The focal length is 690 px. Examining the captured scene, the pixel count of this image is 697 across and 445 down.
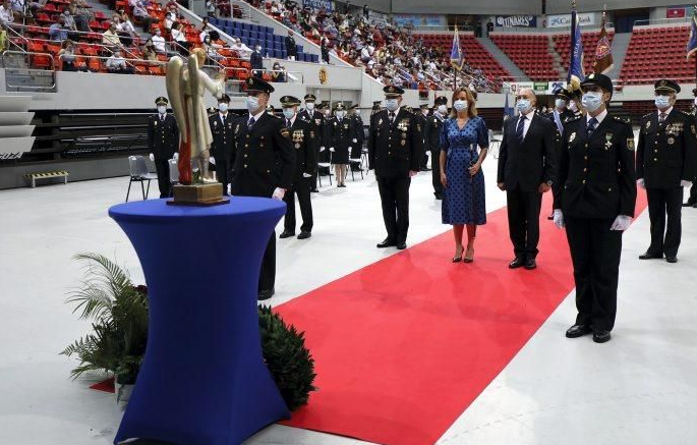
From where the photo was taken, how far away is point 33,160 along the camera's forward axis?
13.3 m

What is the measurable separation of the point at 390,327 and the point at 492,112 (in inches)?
1202

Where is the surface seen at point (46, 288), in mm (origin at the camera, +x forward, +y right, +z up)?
(5622, -2432, -532)

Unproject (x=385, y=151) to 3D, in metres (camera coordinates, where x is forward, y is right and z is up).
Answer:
(7.11, 0.38, 0.73)

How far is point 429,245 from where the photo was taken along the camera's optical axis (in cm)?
731

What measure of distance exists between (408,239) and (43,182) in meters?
8.65

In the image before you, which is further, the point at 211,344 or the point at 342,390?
the point at 342,390

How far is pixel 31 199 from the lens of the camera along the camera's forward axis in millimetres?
11249

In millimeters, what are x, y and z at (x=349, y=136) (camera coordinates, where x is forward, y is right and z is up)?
(13493, 20, 1663)

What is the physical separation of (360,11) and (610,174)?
31.6 m

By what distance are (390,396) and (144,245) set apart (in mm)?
1426

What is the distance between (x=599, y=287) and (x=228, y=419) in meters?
2.45

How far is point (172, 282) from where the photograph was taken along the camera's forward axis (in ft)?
9.06

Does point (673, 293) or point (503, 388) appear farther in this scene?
point (673, 293)

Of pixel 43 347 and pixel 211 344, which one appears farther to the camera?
pixel 43 347

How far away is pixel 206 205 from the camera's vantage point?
9.38ft

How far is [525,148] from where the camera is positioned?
5927 mm

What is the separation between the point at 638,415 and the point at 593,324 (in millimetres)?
1126

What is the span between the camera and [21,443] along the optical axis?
2992mm

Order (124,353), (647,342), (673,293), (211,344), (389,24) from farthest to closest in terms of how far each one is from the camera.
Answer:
(389,24) > (673,293) > (647,342) > (124,353) > (211,344)

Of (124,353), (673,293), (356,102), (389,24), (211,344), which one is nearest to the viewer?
(211,344)

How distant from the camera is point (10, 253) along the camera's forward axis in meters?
6.97

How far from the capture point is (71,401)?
3428 mm
